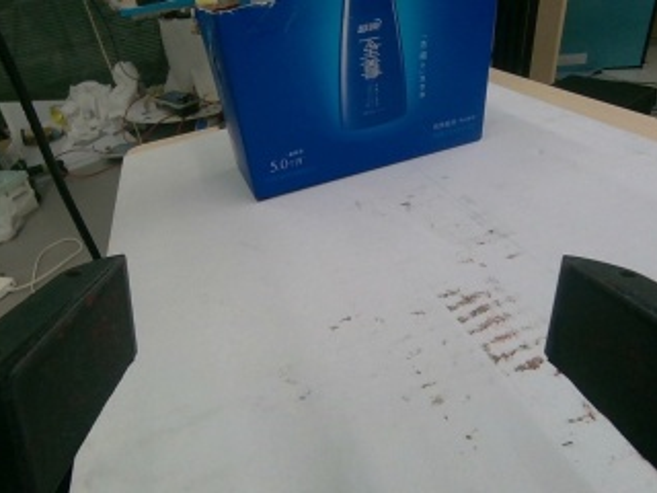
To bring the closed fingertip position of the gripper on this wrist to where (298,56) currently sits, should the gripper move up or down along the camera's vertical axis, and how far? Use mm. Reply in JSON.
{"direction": "up", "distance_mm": 162}

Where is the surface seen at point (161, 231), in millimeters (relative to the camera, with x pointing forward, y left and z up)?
(403, 155, 14)

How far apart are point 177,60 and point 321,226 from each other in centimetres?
279.3

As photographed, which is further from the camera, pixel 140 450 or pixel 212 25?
pixel 212 25

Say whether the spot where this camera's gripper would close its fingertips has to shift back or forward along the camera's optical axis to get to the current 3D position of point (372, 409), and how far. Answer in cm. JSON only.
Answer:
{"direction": "forward", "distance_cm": 11.5}

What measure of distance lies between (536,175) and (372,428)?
288 mm

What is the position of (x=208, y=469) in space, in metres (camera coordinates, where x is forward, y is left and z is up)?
(0.209, 0.058, -0.107)

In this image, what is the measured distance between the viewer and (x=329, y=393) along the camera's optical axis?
0.782ft

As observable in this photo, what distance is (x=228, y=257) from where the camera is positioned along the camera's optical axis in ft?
1.16

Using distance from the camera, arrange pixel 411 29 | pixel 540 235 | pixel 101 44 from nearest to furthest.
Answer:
pixel 540 235
pixel 411 29
pixel 101 44

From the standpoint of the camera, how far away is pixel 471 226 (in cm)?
35.1

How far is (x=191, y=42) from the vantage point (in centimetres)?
258.3

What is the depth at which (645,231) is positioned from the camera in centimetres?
32.3

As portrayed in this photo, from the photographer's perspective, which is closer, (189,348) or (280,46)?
(189,348)

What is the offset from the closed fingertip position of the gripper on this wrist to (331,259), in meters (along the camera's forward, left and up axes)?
(0.224, -0.001, -0.004)

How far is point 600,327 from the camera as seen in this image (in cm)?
8.2

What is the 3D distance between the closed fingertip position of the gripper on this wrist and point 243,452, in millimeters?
145

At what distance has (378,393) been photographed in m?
0.23

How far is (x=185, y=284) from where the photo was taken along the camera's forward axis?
13.06 inches

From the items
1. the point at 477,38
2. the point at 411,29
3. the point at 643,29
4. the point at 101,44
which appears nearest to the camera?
the point at 411,29

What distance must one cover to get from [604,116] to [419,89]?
225mm

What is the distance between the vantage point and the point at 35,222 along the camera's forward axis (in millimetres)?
2038

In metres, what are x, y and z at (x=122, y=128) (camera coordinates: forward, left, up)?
(2.759, 1.320, 0.755)

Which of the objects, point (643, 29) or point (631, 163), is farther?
point (643, 29)

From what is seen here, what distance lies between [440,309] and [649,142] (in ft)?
1.00

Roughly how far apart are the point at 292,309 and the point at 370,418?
0.313 feet

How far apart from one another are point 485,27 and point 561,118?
158 millimetres
